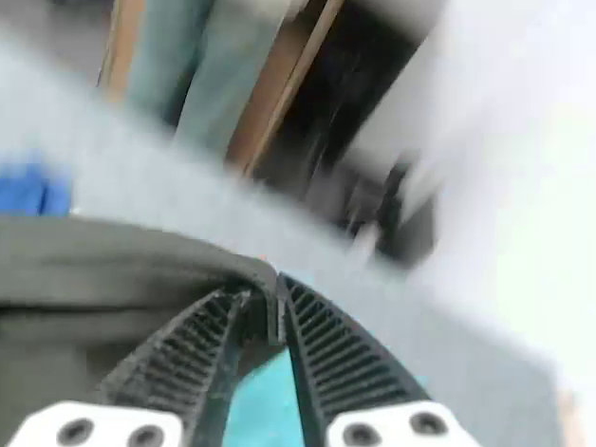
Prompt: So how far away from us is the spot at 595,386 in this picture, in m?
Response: 0.611

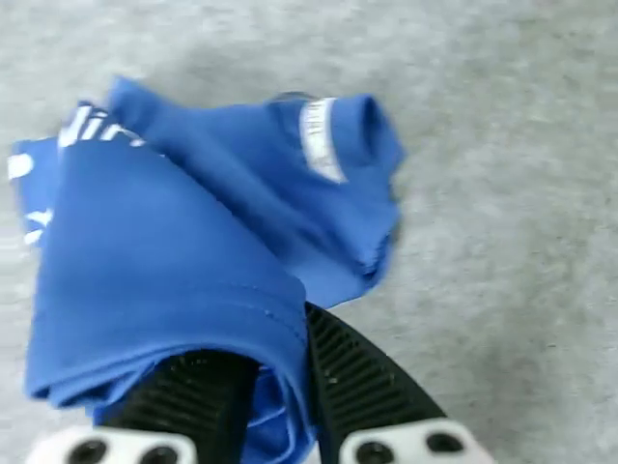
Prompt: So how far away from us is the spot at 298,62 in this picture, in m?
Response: 0.198

